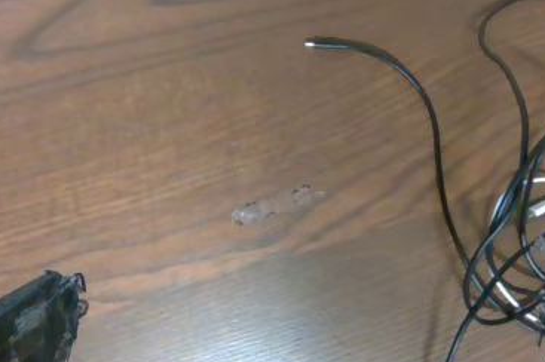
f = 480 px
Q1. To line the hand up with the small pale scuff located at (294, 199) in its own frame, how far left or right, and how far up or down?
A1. left by 0.5cm / down by 14.5cm

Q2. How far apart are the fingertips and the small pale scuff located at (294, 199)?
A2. 32.3cm

